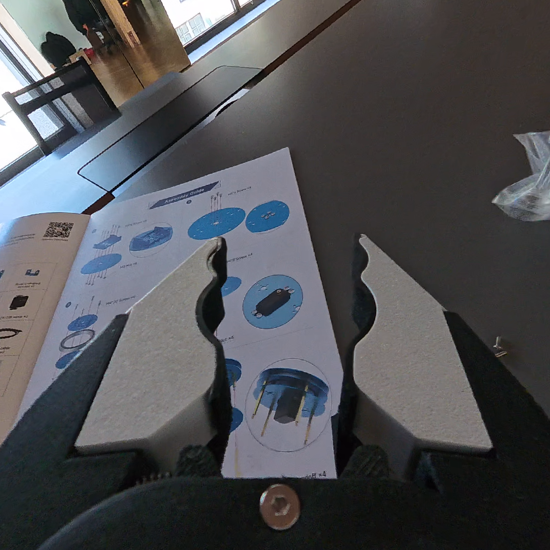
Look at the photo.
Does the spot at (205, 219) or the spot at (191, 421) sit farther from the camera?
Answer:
spot at (205, 219)
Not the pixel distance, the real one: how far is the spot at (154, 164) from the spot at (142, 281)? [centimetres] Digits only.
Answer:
17.7
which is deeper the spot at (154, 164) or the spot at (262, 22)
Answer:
spot at (262, 22)
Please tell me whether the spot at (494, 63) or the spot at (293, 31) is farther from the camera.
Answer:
spot at (293, 31)
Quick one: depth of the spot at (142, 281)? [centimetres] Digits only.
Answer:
26.7
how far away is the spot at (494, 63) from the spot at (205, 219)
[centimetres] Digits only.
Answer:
29.3
